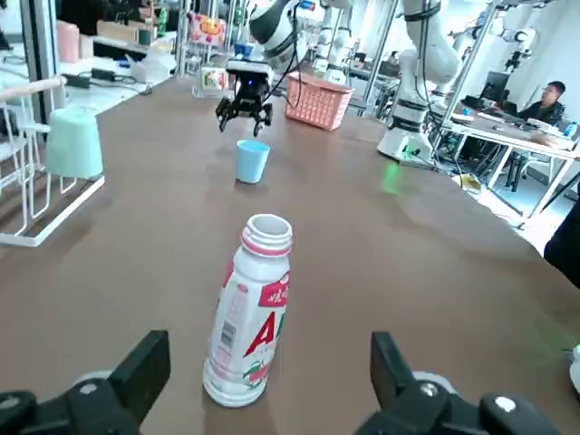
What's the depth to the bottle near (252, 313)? The z-distance from the camera to the bottle near (252, 313) is 11.4 in.
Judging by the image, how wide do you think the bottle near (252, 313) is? The bottle near (252, 313) has a width of 2.3 in.
